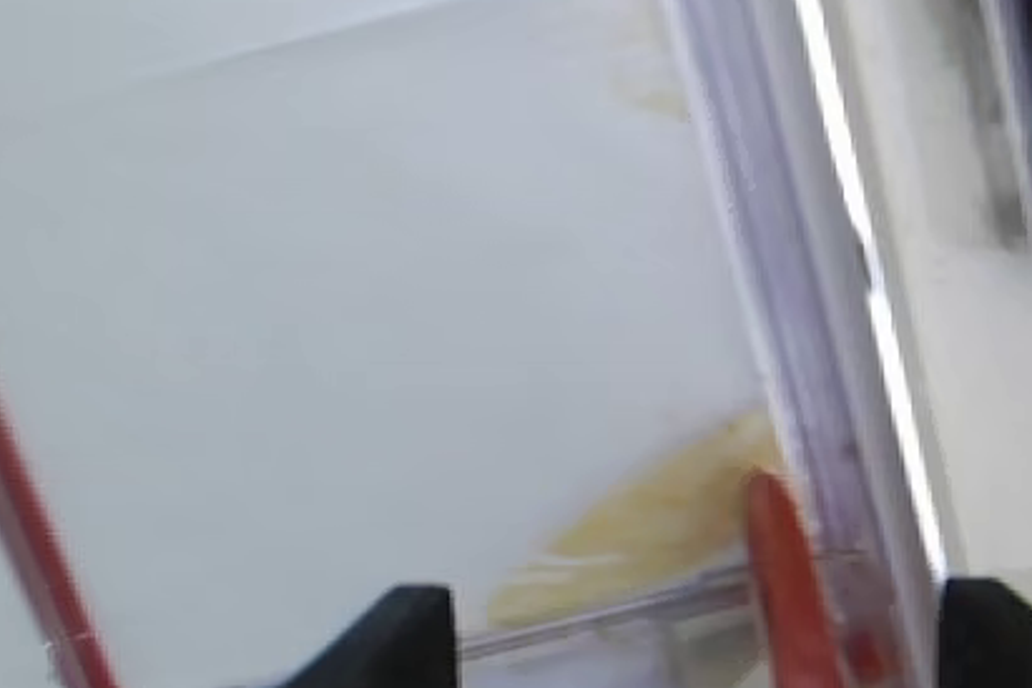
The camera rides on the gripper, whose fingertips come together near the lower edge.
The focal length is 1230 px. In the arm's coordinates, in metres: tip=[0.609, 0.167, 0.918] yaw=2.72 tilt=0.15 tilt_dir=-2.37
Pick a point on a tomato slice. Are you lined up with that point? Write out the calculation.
Tomato slice: pixel (807, 669)
Spot straight below the gripper: (652, 370)
Error right in the picture ≈ 0.026 m
Error up in the picture ≈ -0.045 m
Picture right, in the arm's axes = (cos(yaw), sin(yaw)) = (cos(2.72), sin(2.72)) = (-0.912, 0.409)
Picture up, in the arm's axes = (-sin(yaw), cos(yaw)) = (-0.409, -0.912)
Move = error right × picture right + error up × picture up = 0.026 × (-0.912, 0.409) + (-0.045) × (-0.409, -0.912) = (-0.005, 0.052) m
Target = tip + move = (0.609, 0.167) + (-0.005, 0.052) = (0.604, 0.219) m
Distance to move = √((-0.005)² + 0.052²) = 0.052 m
Lined up (within 0.02 m)? 0.052 ≥ 0.02, so no
